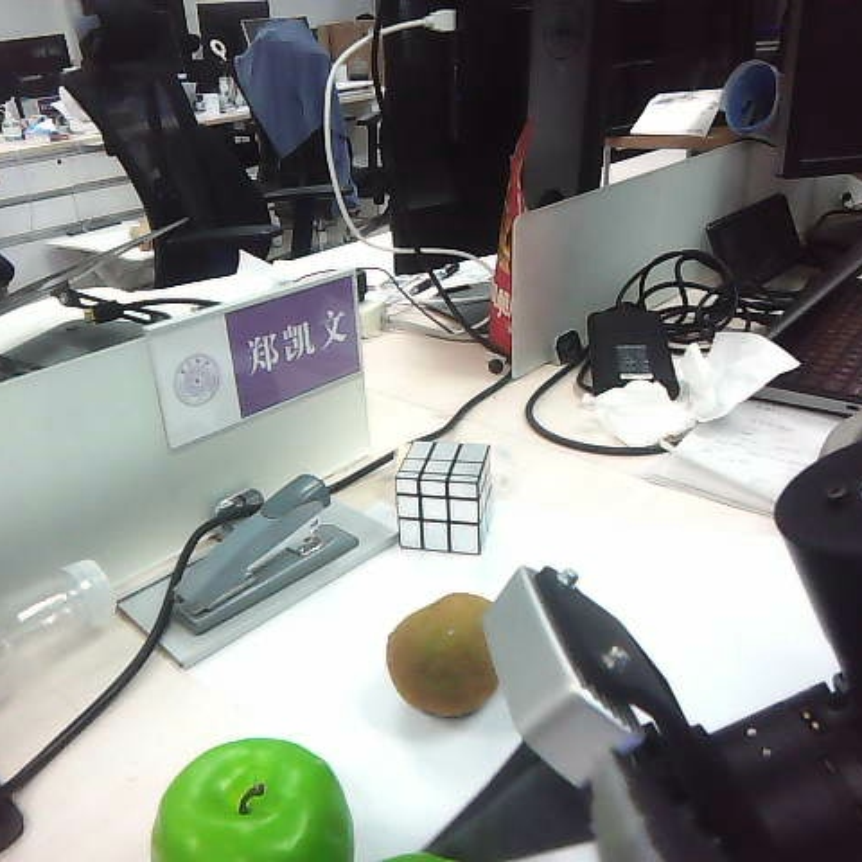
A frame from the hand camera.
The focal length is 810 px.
The separation between the fingertips and the stapler at pixel (273, 548) measures 0.440 metres.
